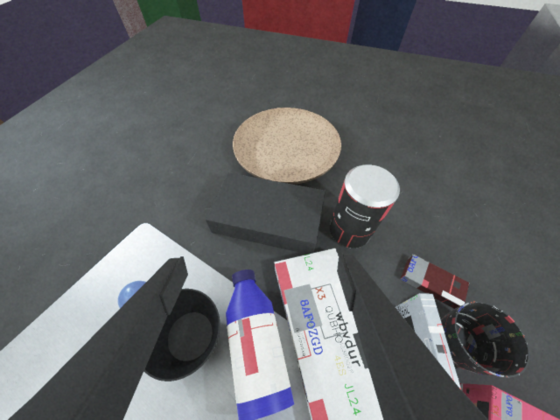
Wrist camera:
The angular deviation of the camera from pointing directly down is 33 degrees.
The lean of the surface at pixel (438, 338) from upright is 90 degrees.
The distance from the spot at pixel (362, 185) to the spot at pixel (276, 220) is 13.2 centimetres.
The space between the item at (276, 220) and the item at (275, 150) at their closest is 1.1 centimetres.
